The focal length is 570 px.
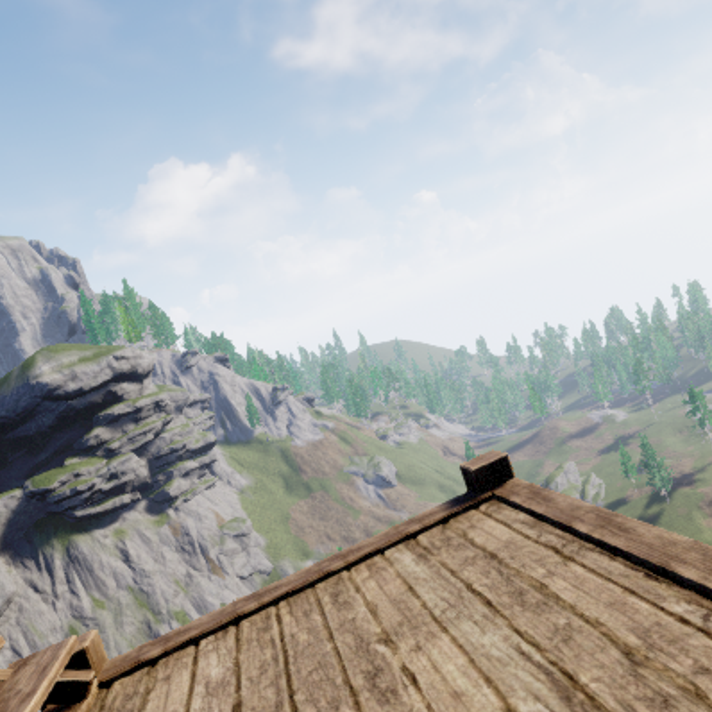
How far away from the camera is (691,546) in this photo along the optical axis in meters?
2.44

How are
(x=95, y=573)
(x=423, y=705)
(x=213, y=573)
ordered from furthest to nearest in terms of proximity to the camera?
(x=213, y=573) > (x=95, y=573) > (x=423, y=705)

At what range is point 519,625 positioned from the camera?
2.52 metres

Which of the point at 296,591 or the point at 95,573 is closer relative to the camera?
the point at 296,591

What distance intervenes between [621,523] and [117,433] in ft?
287

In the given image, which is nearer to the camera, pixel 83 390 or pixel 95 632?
pixel 95 632

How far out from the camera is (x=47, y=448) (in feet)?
267

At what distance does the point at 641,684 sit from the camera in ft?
6.18

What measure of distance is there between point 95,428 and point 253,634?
3359 inches

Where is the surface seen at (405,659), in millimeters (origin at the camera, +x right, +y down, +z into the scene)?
(250, 1386, 2637)

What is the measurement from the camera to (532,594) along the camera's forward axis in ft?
8.88

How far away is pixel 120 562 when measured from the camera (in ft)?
252

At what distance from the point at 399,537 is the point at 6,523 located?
271ft

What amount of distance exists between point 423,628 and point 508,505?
134 centimetres

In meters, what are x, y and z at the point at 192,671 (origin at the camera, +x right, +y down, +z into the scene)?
(-0.88, 1.78, 3.44)

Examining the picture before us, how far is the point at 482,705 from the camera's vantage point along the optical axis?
2.13 metres

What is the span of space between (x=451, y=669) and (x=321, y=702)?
1.99 feet

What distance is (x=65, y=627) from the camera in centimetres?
7048

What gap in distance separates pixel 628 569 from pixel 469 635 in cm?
81

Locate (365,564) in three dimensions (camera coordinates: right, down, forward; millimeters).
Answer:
(106, 1404, 3908)

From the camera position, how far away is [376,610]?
3.21m

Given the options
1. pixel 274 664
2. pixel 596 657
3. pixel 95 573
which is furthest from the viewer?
pixel 95 573
